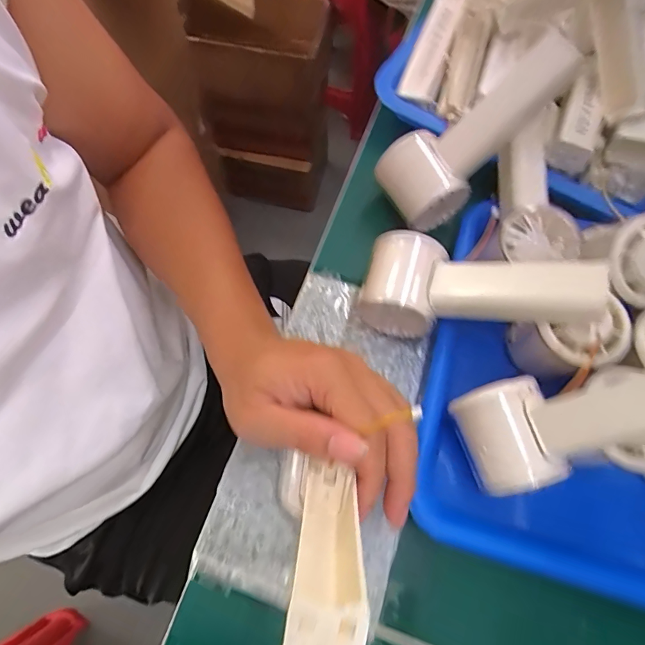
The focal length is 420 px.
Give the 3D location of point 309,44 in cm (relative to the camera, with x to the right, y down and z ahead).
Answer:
(-2.5, -52.9, 79.4)

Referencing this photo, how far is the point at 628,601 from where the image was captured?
0.776 ft

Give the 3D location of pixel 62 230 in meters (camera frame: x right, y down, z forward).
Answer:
(-0.149, -0.053, 0.239)

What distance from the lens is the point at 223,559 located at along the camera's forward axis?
26.9 cm

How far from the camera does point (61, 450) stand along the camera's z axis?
26.1cm

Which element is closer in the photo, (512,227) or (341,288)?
(512,227)

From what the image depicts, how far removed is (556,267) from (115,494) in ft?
1.25

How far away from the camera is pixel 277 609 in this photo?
0.25m

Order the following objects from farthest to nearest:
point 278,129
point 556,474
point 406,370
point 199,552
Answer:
point 278,129
point 406,370
point 199,552
point 556,474

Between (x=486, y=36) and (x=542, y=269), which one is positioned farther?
(x=486, y=36)

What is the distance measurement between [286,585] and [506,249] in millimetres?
260

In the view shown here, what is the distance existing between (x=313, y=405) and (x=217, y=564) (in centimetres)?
13.5

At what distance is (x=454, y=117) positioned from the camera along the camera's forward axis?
1.160ft

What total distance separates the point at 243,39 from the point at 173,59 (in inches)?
5.51

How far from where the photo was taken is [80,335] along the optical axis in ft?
0.90

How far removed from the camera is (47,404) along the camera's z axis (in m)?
0.26

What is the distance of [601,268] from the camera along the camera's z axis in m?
0.23

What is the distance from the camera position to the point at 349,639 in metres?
0.14

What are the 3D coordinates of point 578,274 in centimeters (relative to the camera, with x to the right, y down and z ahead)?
(14.7, -2.7, 23.9)

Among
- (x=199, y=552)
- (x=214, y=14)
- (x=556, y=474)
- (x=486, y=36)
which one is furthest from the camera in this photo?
(x=214, y=14)

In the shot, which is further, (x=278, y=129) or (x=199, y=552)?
(x=278, y=129)

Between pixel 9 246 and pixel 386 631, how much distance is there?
0.992ft
